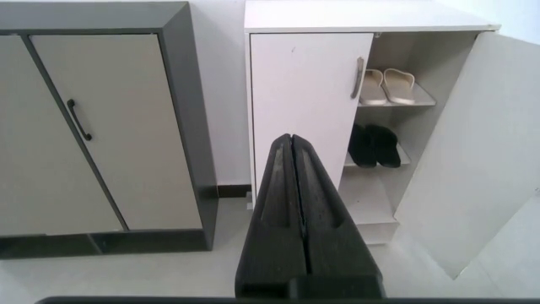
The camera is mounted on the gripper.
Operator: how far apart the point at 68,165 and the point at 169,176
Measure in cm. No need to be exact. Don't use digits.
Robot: twenty-nine centimetres
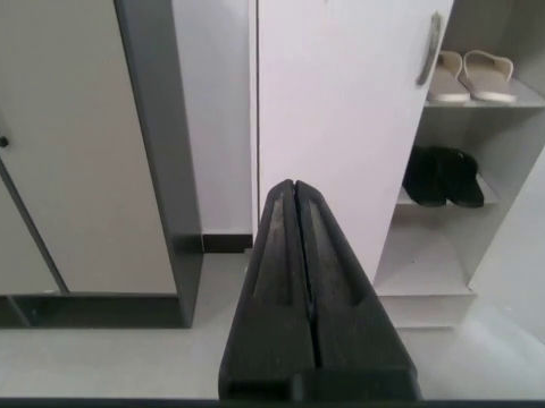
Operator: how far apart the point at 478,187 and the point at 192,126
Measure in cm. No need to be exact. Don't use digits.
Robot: seventy-one centimetres
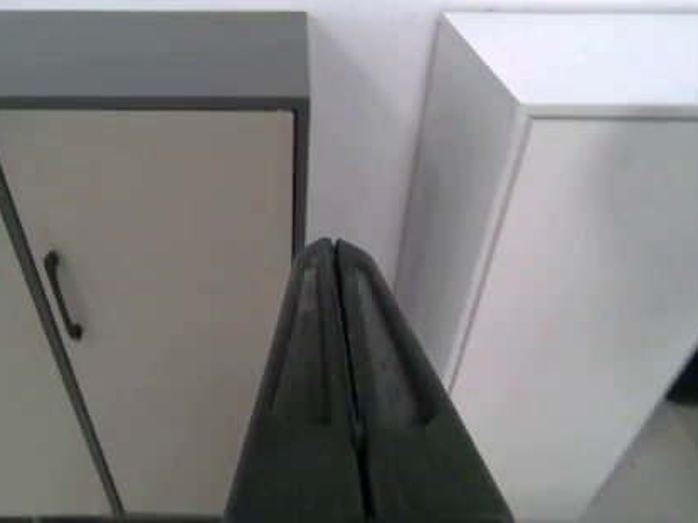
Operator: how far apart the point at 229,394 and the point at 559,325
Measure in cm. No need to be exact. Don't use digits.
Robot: forty centimetres
